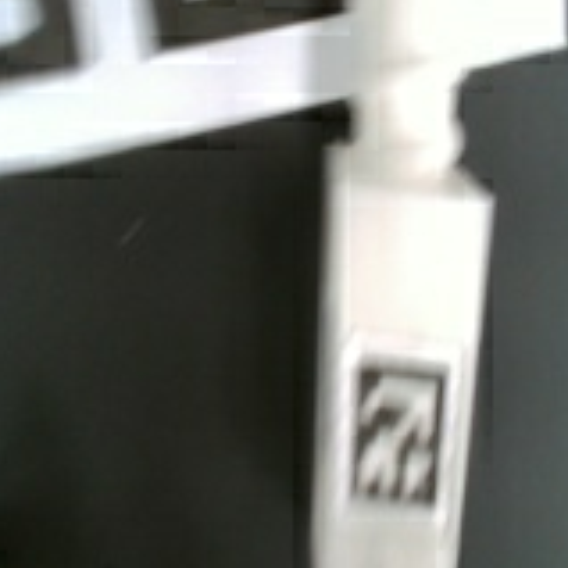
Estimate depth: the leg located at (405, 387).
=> 12 centimeters
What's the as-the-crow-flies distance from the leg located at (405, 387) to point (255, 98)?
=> 5 centimeters
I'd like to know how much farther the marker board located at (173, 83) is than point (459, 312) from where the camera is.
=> 2 centimeters
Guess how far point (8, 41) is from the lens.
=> 13 centimeters
